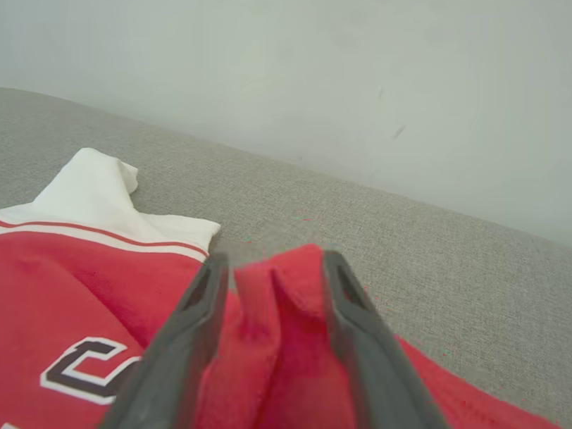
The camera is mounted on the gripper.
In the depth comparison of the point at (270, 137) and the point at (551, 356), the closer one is the point at (551, 356).
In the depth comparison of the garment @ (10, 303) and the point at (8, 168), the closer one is the garment @ (10, 303).
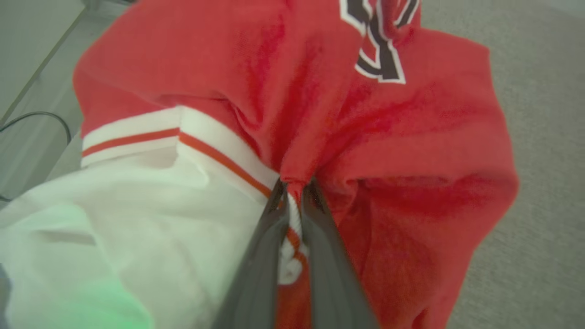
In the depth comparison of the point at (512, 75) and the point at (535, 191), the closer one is the point at (535, 191).
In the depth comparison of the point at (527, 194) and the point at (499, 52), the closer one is the point at (527, 194).
